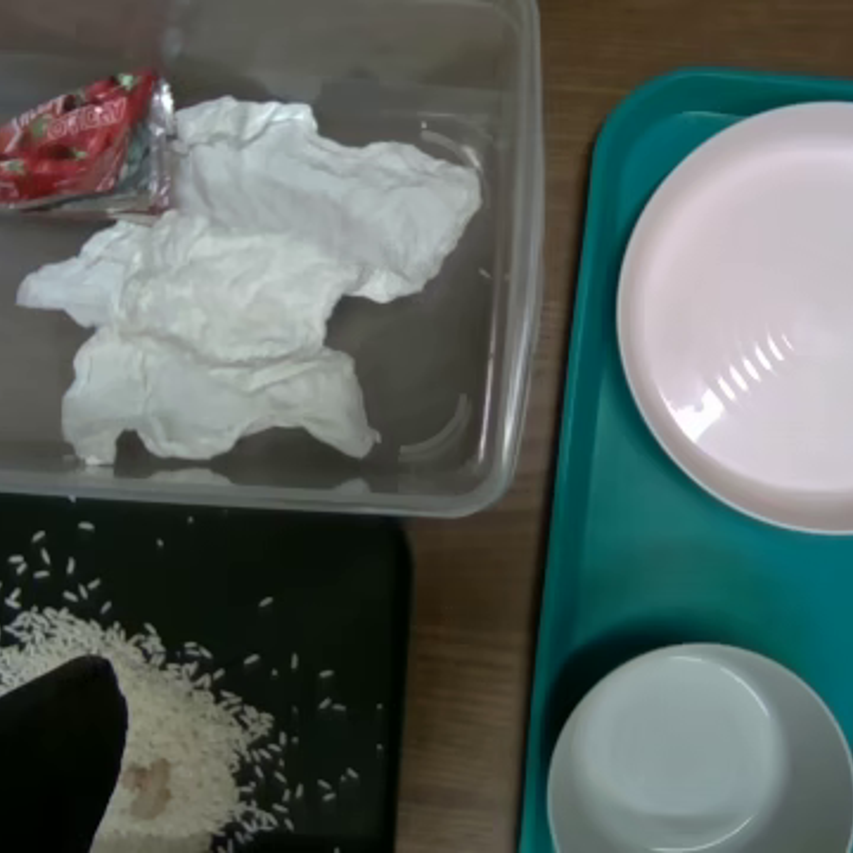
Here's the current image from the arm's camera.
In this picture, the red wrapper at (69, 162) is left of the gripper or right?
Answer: left
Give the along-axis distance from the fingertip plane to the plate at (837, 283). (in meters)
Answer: 0.271 m
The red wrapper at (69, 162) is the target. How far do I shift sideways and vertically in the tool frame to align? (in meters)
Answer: left by 0.177 m, up by 0.032 m
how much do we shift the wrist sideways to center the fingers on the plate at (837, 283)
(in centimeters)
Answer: right by 15.5 cm
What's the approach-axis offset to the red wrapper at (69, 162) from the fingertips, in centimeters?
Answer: 26.3 cm
